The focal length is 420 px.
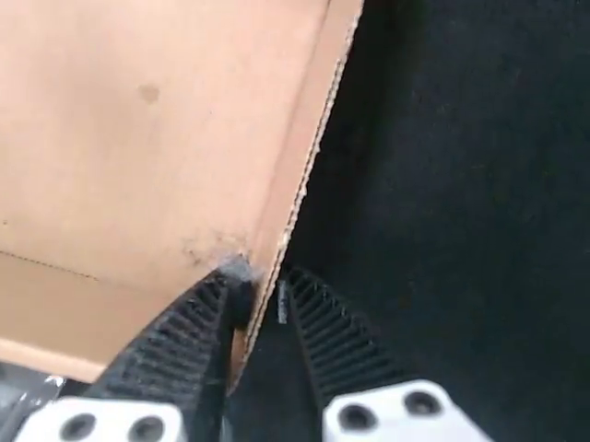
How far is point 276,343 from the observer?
0.156 m

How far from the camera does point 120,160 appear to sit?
14.8 cm

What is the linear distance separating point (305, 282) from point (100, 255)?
7.7cm

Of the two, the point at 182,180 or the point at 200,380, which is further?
the point at 182,180

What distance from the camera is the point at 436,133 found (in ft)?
0.500

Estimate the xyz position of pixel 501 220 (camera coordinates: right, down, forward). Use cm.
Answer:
(7.9, 0.1, 15.6)

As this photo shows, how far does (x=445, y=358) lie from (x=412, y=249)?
4.4 cm

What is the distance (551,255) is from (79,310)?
0.542 ft

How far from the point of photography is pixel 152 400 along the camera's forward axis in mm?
84

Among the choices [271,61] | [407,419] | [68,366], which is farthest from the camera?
[271,61]

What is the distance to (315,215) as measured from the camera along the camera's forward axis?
0.153 metres

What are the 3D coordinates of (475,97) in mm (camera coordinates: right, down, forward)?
(67, -43, 152)

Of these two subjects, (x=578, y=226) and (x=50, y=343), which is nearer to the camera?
(x=50, y=343)

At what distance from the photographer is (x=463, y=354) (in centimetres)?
16.0

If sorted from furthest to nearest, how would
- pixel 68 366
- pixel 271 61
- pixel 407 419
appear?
pixel 271 61 → pixel 68 366 → pixel 407 419

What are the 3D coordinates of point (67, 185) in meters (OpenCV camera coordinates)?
(-0.078, -0.011, 0.148)

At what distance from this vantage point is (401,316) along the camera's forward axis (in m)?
0.158

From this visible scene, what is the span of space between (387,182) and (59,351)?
11.5 cm

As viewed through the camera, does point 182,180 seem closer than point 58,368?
No

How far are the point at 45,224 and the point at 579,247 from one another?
0.643 feet

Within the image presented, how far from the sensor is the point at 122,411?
0.254 ft

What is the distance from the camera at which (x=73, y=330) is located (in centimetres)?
11.4

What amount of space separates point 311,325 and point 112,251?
0.273ft
